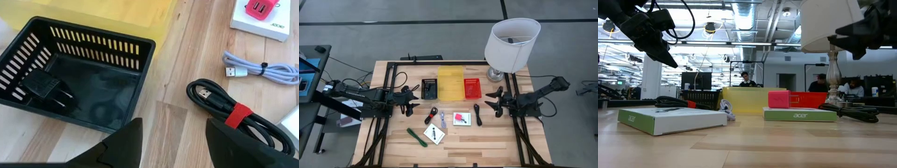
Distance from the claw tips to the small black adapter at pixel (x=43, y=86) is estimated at 172 millimeters.
